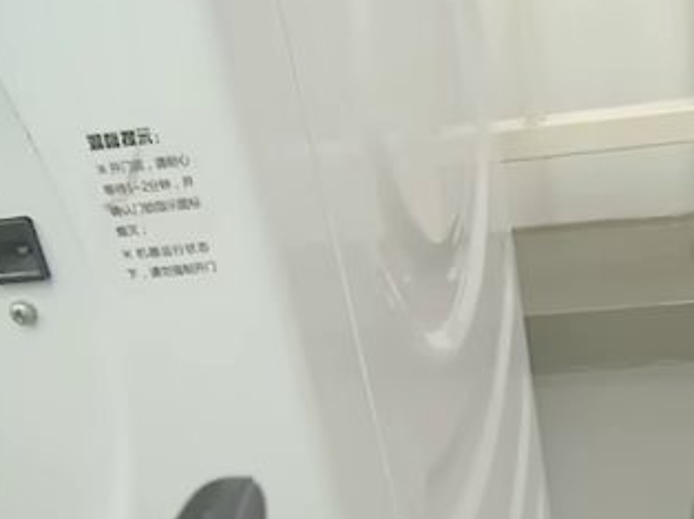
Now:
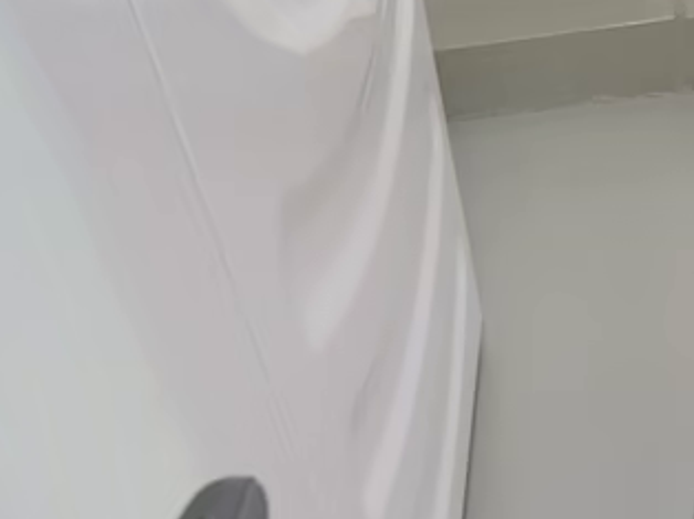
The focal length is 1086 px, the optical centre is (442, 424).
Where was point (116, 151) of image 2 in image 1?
[347, 452]
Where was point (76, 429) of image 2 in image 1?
out of view
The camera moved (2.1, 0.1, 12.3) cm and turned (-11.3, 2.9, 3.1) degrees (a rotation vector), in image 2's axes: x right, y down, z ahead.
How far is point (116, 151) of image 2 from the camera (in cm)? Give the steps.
Match in image 1: (347, 452)
Lens distortion: small
Corrected for the turn = (347, 452) rotated by (11.3, -2.9, -3.1) degrees = (285, 242)
Parallax in x = 285 - 116 = 169 px
Pixels from centre = 285 - 442 = -157 px
Depth = (focal length * move right - pixels from centre * move ahead) / parallax = (1086 * 2.1 - (-157) * 12.3) / 169 = (2280.6 - (-1931.1)) / 169 = 4211.7 / 169 = 24.9 cm
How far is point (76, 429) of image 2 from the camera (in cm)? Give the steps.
Match in image 1: out of view, so can't triangulate
Depth by eye ~ 28.6 cm
